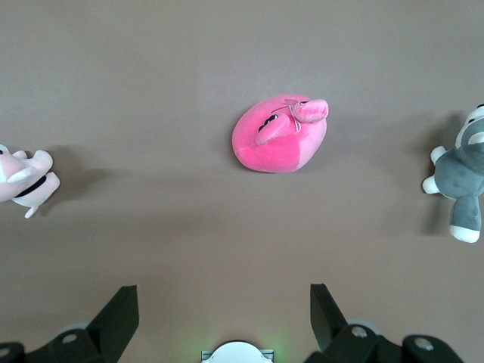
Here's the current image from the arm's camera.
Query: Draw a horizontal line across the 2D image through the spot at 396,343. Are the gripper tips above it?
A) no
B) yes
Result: B
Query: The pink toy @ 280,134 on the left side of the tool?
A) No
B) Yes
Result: A
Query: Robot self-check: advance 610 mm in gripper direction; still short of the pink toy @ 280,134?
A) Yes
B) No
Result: B
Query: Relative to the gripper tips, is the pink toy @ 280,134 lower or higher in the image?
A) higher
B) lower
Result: A
